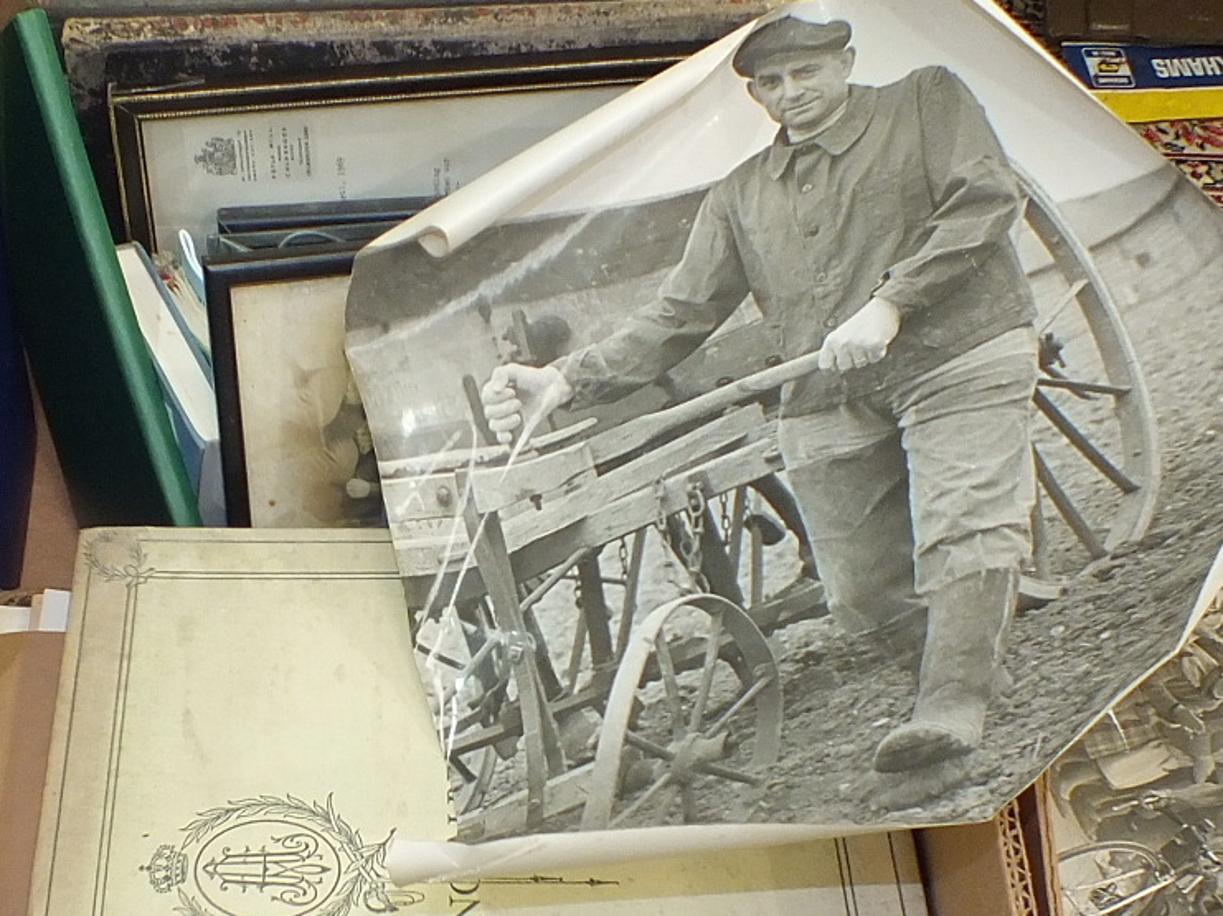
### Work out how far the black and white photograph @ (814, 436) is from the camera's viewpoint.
30.6 inches.

